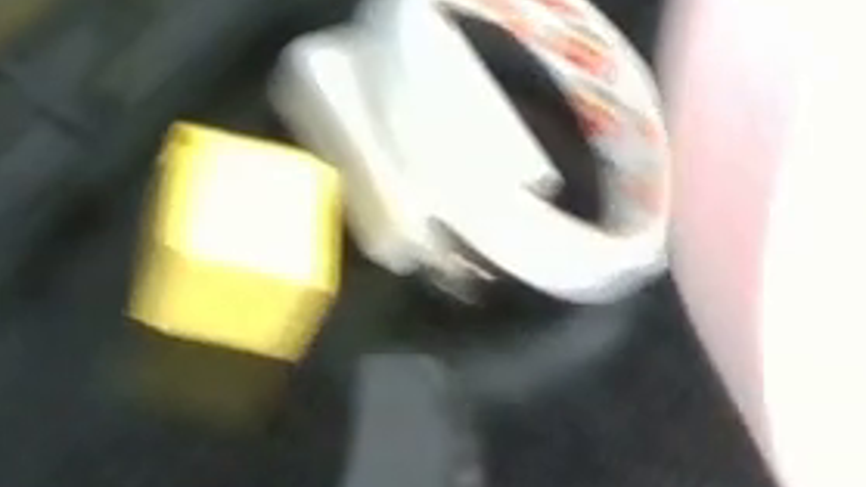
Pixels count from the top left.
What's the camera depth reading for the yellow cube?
approx. 46.4 centimetres
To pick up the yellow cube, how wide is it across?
approx. 5.3 centimetres
